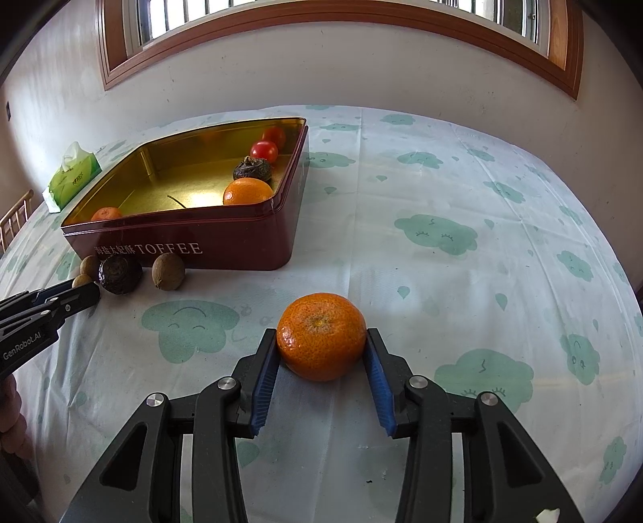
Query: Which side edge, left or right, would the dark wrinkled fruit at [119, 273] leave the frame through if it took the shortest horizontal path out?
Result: left
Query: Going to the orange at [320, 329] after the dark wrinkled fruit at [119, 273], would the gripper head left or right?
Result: right
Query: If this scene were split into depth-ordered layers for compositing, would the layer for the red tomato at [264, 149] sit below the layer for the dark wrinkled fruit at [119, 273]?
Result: yes
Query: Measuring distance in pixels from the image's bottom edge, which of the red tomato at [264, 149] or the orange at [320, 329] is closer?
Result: the orange
